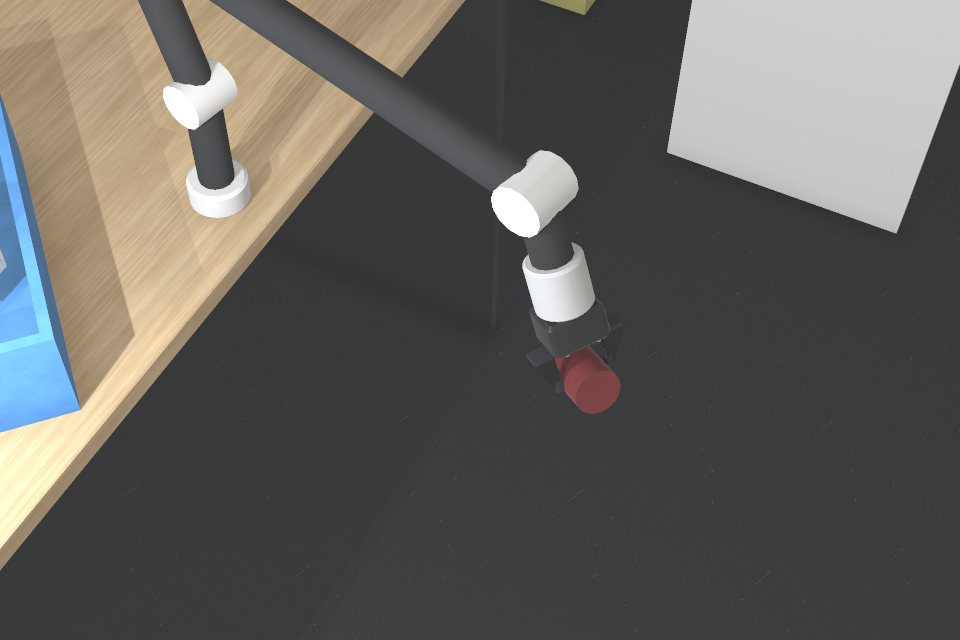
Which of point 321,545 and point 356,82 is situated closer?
point 356,82

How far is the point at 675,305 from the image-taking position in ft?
8.646

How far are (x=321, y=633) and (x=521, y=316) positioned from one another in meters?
0.736

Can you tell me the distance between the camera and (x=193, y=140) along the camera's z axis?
59.52 inches

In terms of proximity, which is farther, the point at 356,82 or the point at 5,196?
the point at 5,196

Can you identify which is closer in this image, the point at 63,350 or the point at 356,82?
the point at 356,82

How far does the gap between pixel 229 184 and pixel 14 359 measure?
0.353 m

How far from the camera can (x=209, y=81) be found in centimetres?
145.7

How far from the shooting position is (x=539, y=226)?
120.2cm

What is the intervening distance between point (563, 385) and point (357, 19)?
0.702 metres

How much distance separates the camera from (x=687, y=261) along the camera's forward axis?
270.6 cm

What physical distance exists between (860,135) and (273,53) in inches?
51.61

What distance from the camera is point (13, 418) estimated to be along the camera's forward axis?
1387mm

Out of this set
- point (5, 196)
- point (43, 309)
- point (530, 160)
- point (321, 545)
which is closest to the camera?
point (530, 160)

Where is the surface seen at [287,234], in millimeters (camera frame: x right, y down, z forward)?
(-376, -167, 2677)

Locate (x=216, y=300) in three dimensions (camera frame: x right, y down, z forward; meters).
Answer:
(-0.295, -0.022, 1.536)

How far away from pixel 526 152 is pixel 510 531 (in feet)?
2.989

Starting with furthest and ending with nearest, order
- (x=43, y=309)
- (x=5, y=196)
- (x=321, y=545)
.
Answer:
(x=321, y=545) → (x=5, y=196) → (x=43, y=309)

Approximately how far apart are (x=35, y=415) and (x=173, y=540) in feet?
3.114

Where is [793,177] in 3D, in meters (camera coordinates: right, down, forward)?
(0.635, -0.288, 2.775)

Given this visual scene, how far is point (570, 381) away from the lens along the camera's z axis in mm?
1328

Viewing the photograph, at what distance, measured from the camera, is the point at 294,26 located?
1.275 meters

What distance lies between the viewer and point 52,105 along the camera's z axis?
1.699 m
